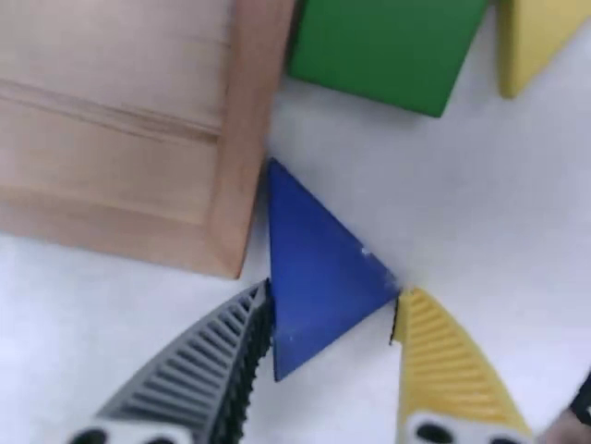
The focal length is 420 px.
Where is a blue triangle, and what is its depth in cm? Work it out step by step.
Pixel: (329, 282)
Opposite edges: (271, 270), (383, 266)
Size in pixels = √((383 - 271)² + (270 - 266)²) = 112 px
Real size ≈ 3.0 cm
Depth = focal length × real size / size in pixels = 420 × 3.0 / 112 = 11.2 cm
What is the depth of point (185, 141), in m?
0.10
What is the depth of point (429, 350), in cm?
9.7
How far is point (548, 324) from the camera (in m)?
0.12
